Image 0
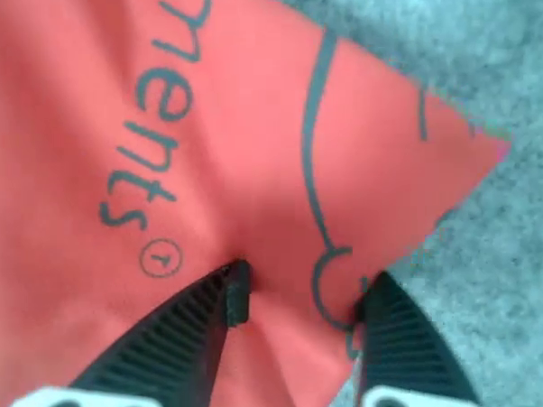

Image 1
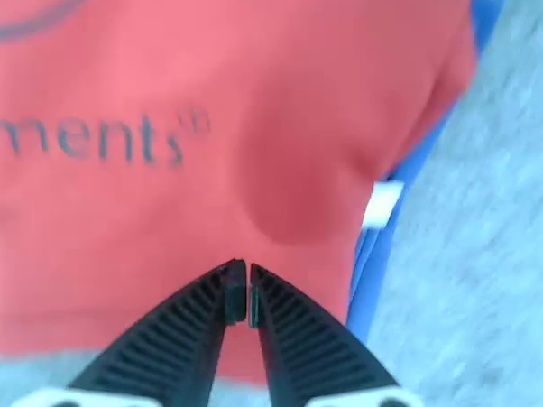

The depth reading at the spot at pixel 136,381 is 0.082 meters.
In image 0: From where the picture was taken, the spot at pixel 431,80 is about 0.102 meters away.
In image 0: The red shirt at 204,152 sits 0.114 meters from the camera.
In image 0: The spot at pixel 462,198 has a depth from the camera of 0.111 meters.
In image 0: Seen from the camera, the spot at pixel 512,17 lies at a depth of 0.096 meters.
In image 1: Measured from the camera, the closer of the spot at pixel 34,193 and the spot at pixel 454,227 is the spot at pixel 34,193.
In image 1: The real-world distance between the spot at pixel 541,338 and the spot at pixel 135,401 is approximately 0.215 meters.
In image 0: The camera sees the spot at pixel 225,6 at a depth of 0.099 meters.
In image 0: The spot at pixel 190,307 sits 0.104 meters from the camera.
